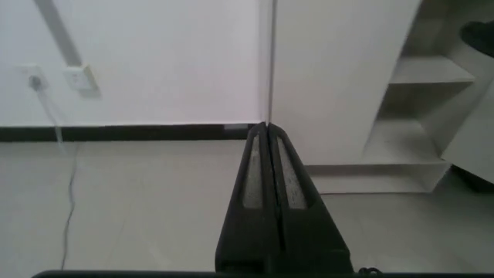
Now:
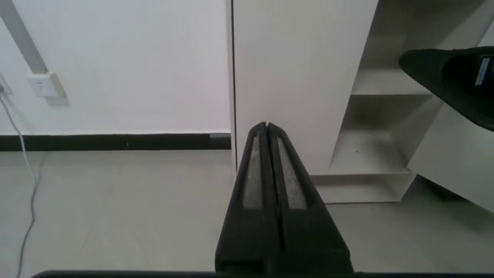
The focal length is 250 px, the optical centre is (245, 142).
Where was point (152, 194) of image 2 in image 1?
[182, 183]
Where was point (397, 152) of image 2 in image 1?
[430, 142]
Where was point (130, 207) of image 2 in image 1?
[162, 195]
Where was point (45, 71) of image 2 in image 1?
[80, 64]
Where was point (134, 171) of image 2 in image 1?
[163, 160]
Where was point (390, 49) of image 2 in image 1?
[425, 35]
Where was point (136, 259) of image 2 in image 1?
[170, 245]
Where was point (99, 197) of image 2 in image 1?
[132, 185]
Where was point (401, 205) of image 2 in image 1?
[432, 196]
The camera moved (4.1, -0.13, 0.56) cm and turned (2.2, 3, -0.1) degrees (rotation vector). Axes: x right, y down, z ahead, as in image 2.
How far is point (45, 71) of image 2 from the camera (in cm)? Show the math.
In image 1: (80, 64)
Lens distortion: small
With the camera's turn undone = (80, 64) rotated by (-2.2, -3, 0.1) degrees = (63, 71)
Shift in x = 63 − 45 = 18 px
Pixels from centre = 63 − 245 = -182 px
Depth = (focal length × move right − pixels from centre × move ahead) / shift = (250 × 4.1 − (-182) × 0.56) / 18 = (1025 − (-101.92)) / 18 = 1126.92 / 18 = 62.6 cm
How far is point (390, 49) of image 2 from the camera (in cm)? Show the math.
In image 1: (425, 35)
Lens distortion: too large to triangulate
Estimated depth ≈ 63.5 cm
